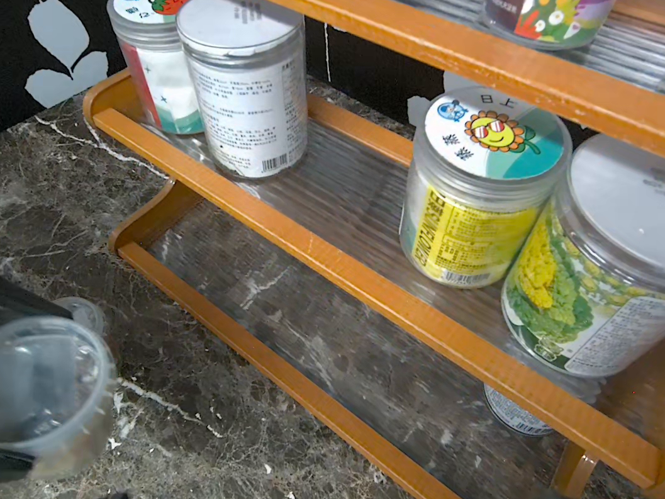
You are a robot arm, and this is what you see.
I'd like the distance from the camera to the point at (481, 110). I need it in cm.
approx. 24.9 centimetres
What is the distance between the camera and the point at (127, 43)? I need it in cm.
approx. 32.3 centimetres
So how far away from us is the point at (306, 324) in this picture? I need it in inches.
approx. 17.3 inches
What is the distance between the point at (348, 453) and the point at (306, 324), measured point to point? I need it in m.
approx. 0.127 metres
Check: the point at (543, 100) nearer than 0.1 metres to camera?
no
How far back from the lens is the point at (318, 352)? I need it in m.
approx. 0.419 metres
